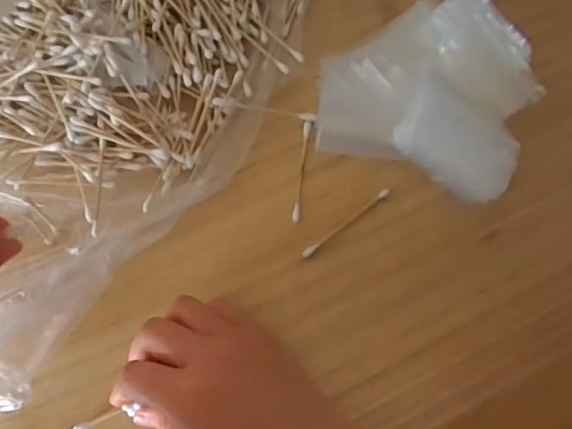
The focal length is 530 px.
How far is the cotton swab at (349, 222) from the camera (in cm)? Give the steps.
Edge pixels: (302, 256), (389, 189)
Physical size: about 7.2 cm
Size in the image = sqrt((389 - 302)^2 + (256 - 189)^2) = 110 px
Depth = focal length * physical size / size in the image = 530 * 7.2 / 110 = 34.7 cm
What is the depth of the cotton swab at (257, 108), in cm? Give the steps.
Edge pixels: (213, 100), (317, 117)
Physical size: about 7.2 cm
Size in the image = sqrt((317 - 213)^2 + (117 - 100)^2) = 105 px
Depth = focal length * physical size / size in the image = 530 * 7.2 / 105 = 36.3 cm
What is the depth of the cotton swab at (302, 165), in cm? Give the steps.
Edge pixels: (308, 120), (294, 223)
Physical size: about 7.0 cm
Size in the image = sqrt((308 - 294)^2 + (223 - 120)^2) = 104 px
Depth = focal length * physical size / size in the image = 530 * 7.0 / 104 = 35.7 cm
